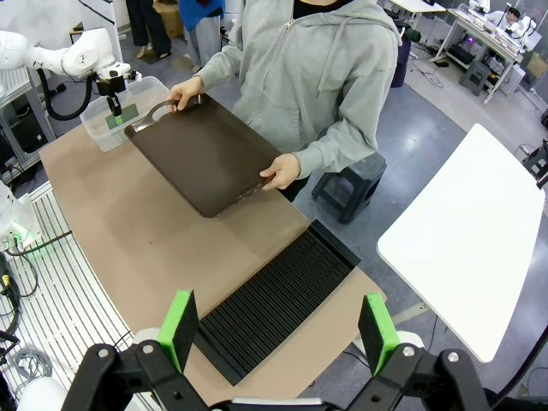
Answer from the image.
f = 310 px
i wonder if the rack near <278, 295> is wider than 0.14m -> yes
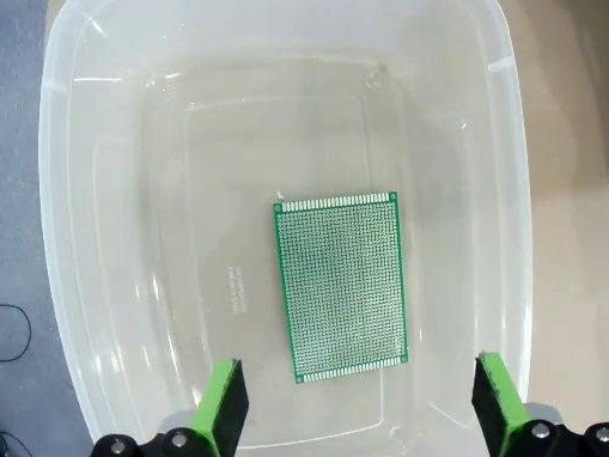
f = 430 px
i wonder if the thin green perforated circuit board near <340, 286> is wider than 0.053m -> yes
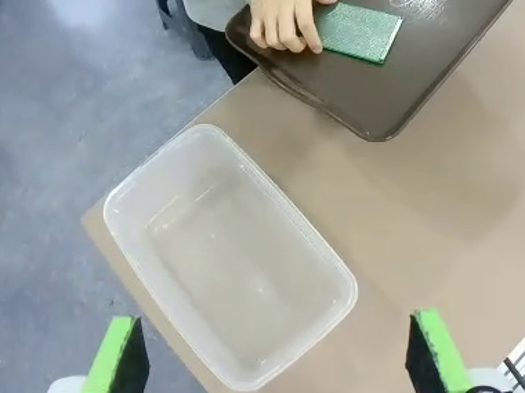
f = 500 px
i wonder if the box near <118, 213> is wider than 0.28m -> no
